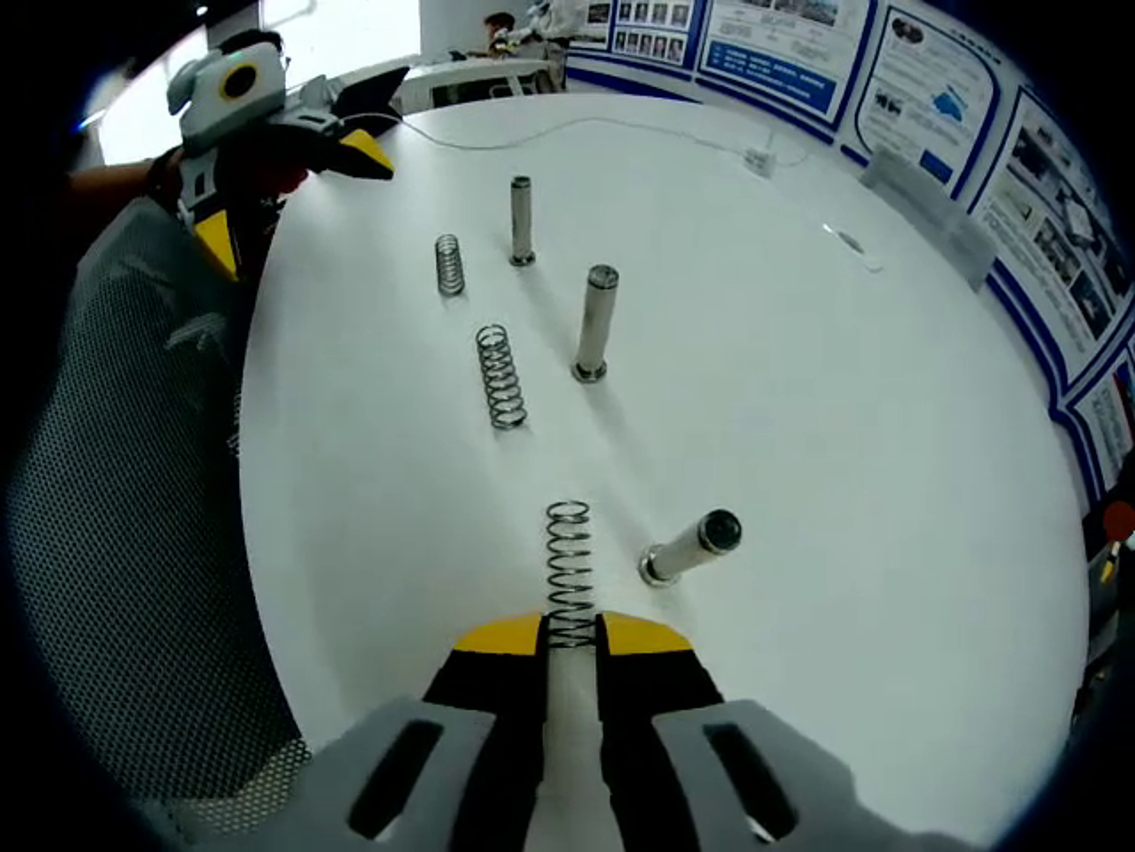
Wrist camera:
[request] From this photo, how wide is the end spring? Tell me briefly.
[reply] Something like 0.7 inches.
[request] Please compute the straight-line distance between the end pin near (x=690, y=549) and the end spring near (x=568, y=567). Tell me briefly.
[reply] Around 2.2 inches.
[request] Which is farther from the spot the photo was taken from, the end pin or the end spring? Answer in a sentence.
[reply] The end spring is the farther one.
